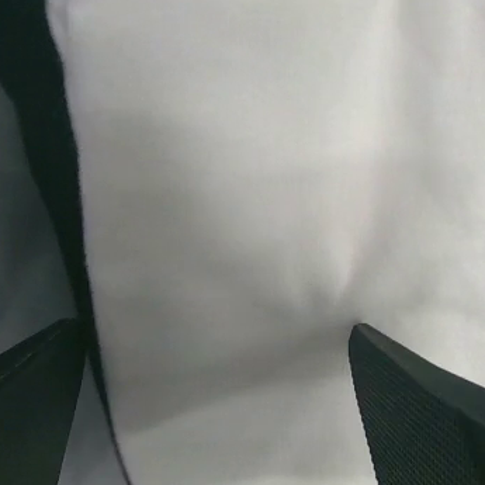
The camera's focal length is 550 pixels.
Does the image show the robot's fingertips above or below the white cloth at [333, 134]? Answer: below
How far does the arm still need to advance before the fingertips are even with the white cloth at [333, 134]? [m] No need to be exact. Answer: 0.02
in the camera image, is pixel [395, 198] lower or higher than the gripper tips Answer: higher
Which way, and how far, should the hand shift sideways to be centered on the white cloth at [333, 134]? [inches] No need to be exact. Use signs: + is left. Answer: -1
